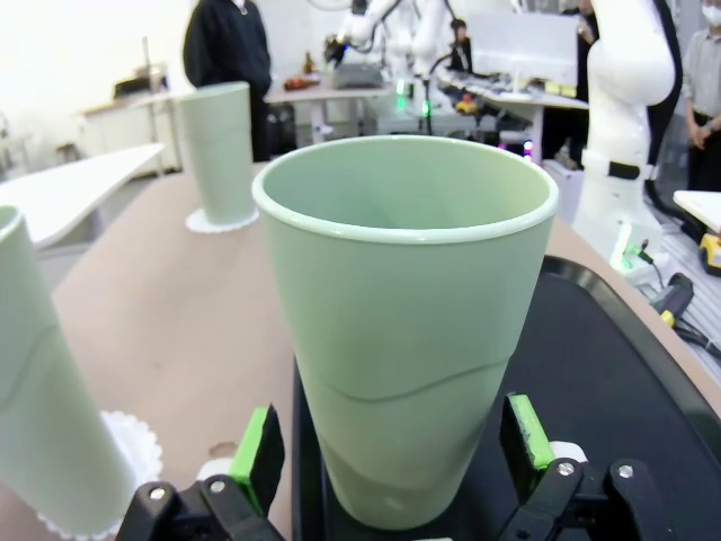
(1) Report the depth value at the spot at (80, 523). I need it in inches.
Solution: Roughly 6.0 inches.
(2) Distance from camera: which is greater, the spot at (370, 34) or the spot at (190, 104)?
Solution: The spot at (370, 34).
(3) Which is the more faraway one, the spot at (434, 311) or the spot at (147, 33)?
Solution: The spot at (147, 33).
